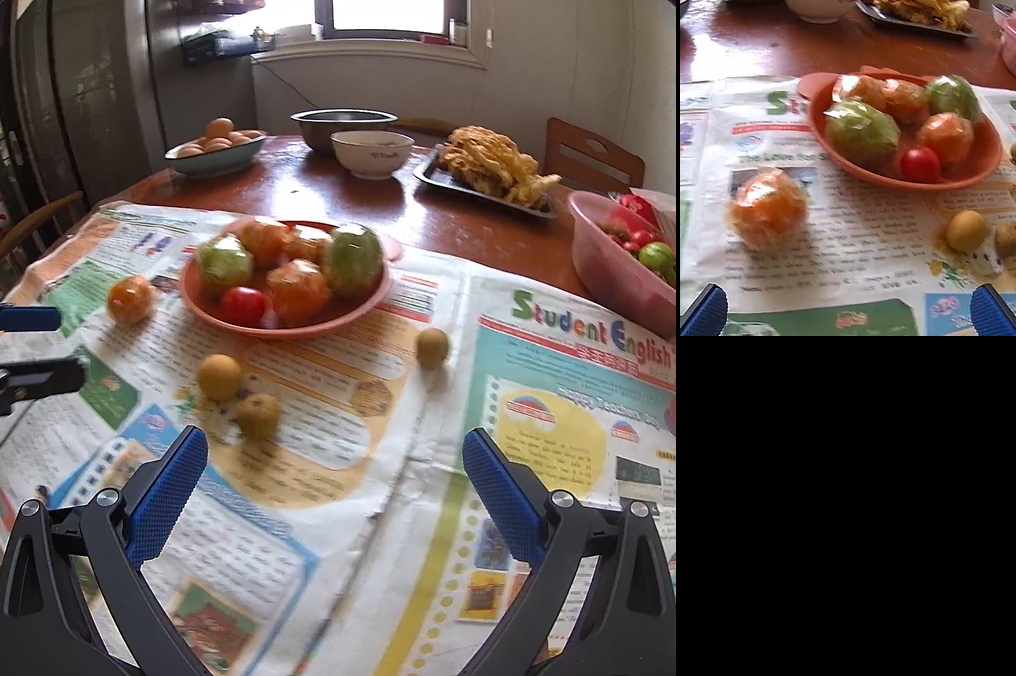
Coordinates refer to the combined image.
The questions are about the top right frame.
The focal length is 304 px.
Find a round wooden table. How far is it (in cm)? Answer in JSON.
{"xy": [749, 50], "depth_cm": 30.4}
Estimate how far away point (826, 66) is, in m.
0.299
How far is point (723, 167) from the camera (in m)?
0.197
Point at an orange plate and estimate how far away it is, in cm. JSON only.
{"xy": [980, 168], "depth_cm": 21.2}
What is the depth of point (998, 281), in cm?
17.8
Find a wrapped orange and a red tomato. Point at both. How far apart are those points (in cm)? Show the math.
Wrapped orange: pixel (769, 215), depth ≈ 14.6 cm
Red tomato: pixel (920, 163), depth ≈ 19.4 cm
Gap in the image plane ≈ 9.2 cm
Depth gap = 19.4 - 14.6 = 4.8 cm
Total distance = √(gap in the image plane² + depth gap²) = √(9.2² + 4.8²) = 10.4 cm
